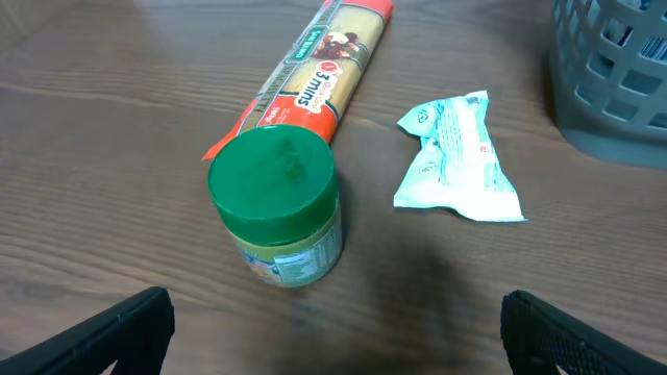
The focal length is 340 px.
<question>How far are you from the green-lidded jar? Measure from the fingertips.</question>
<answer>2.9 in</answer>
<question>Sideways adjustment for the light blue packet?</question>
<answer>3.3 in right</answer>
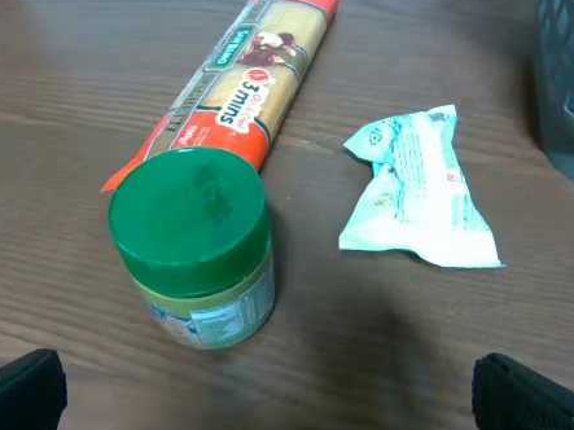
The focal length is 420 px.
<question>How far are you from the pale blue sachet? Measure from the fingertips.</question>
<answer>6.5 in</answer>
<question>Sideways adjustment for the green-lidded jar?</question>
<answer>1.1 in left</answer>
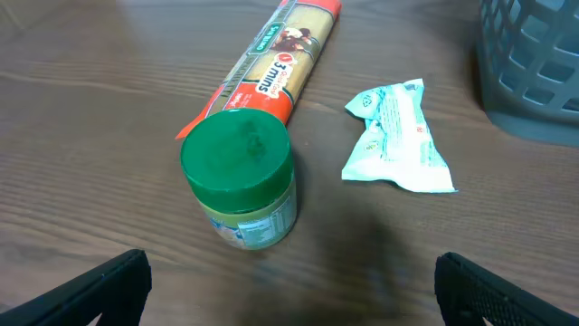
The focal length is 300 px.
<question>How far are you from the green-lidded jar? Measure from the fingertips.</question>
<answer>2.9 in</answer>
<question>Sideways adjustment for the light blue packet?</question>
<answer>3.3 in right</answer>
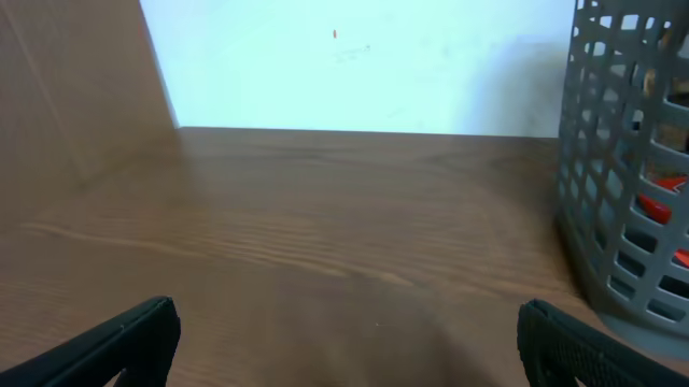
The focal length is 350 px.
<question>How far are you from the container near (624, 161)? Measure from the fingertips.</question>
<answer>8.5 in</answer>
